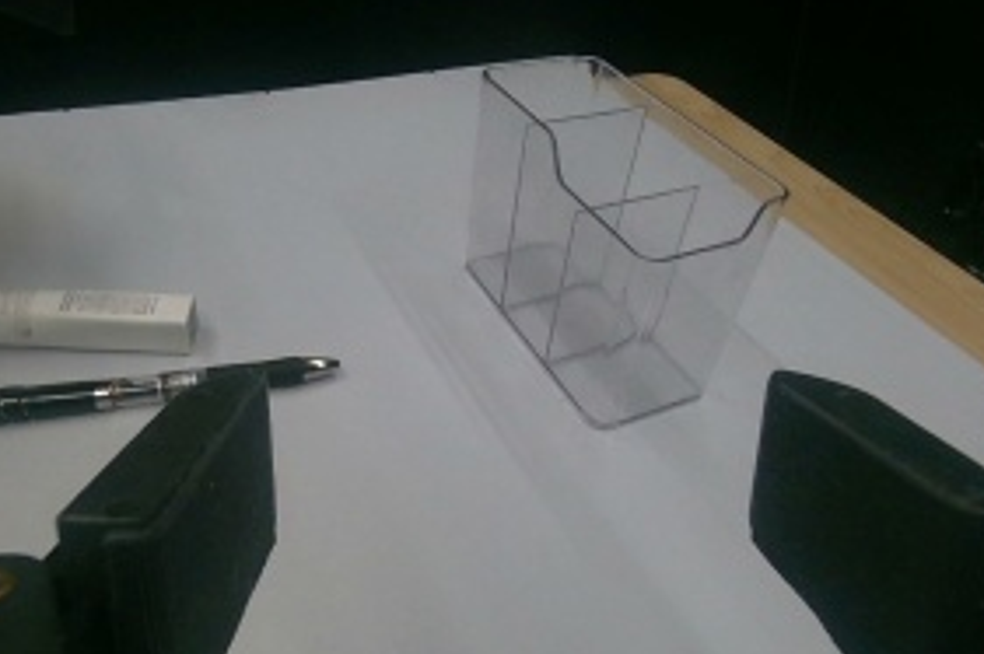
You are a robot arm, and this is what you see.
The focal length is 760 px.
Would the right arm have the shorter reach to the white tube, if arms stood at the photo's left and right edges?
no
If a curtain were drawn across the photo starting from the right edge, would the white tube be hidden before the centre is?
no
